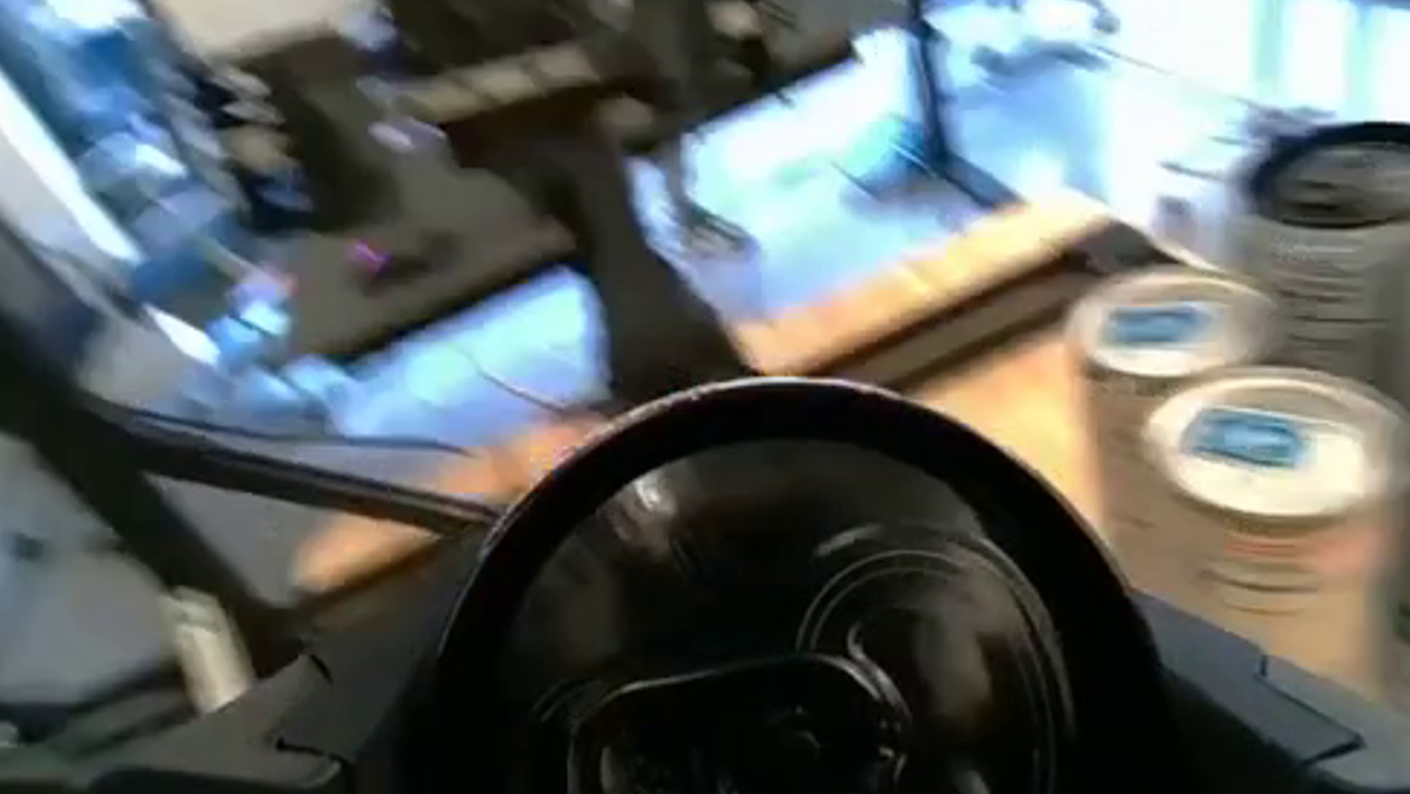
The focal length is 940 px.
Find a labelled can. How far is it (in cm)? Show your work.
Location: (1347, 192)
Endpoints: (1283, 333), (1387, 122)
Size in pixels = √((1387 - 1283)² + (333 - 122)²) = 235 px
Actual size ≈ 6.5 cm
Depth = focal length · actual size / size in pixels = 940 · 6.5 / 235 = 26.0 cm
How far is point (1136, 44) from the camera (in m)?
2.929
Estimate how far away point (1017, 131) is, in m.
2.777
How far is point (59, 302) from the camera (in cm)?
275.0
